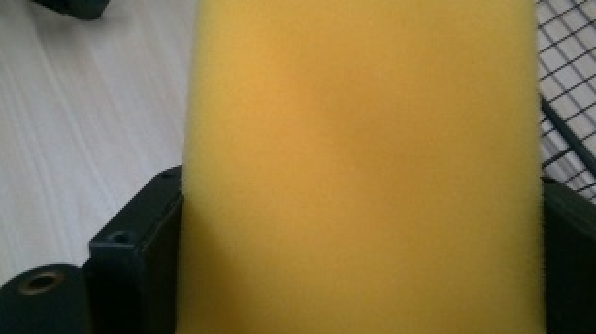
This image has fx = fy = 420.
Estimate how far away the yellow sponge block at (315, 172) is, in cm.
7.9
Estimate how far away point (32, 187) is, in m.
0.23
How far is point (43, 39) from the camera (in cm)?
25.6
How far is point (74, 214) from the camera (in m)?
0.22
